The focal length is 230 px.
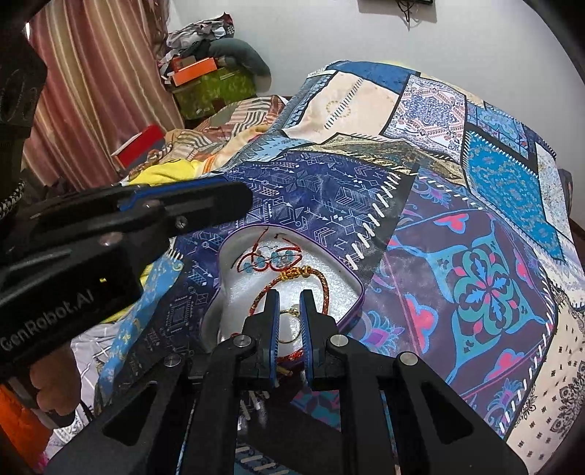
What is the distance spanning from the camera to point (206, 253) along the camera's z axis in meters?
0.19

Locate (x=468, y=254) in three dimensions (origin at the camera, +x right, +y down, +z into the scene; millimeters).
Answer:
(141, 10, 131)

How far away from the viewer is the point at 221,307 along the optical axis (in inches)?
5.29

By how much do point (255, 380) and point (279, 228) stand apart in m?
0.11

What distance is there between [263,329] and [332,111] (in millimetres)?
459

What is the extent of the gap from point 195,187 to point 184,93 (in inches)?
63.61

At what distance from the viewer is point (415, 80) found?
411 millimetres

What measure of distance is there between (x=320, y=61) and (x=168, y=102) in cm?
112.0

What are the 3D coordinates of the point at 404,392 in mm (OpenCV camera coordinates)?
(35, 45, 49)

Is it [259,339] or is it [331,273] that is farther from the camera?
[331,273]

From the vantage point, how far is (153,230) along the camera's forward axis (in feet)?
0.20

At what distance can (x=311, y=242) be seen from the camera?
0.478ft

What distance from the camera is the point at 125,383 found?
0.13m

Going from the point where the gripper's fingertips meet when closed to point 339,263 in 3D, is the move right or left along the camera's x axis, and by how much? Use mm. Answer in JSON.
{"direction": "right", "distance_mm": 31}

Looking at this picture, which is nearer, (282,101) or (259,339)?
(259,339)

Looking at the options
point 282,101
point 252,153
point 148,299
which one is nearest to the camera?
point 148,299

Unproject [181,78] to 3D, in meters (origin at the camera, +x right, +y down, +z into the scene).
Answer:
(-0.639, -1.009, 1.014)

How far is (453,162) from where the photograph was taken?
0.28 meters

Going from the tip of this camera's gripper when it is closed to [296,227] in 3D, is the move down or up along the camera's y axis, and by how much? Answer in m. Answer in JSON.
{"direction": "up", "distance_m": 0.049}

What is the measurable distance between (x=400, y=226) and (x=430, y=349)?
0.315 ft

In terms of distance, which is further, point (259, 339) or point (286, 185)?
point (286, 185)

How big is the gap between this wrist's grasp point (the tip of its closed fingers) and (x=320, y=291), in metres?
0.02

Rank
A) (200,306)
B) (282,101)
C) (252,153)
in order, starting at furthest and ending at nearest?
(282,101)
(252,153)
(200,306)

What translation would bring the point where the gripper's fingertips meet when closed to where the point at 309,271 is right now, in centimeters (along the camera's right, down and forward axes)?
(1.4, -1.7, 1.4)

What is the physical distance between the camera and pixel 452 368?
0.341 feet

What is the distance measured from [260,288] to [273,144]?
24.3 cm

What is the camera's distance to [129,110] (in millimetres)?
1147
